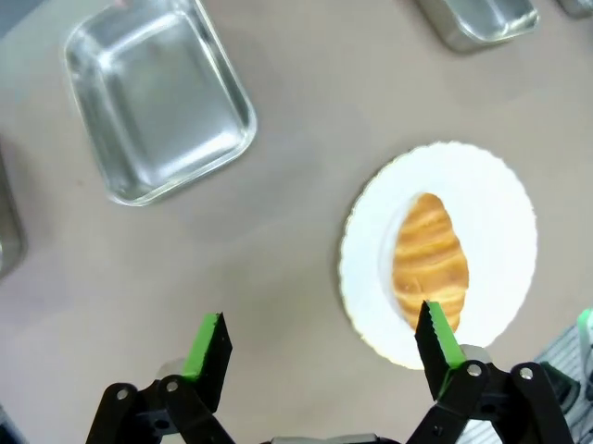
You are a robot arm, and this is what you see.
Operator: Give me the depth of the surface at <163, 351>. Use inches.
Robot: 11.8 inches.
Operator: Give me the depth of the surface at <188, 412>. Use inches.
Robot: 3.3 inches.
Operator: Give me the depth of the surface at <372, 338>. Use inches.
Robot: 11.8 inches.
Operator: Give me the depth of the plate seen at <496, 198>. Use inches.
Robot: 11.8 inches.
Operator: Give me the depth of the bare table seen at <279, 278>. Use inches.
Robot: 11.8 inches.
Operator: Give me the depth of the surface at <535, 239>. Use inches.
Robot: 12.0 inches.
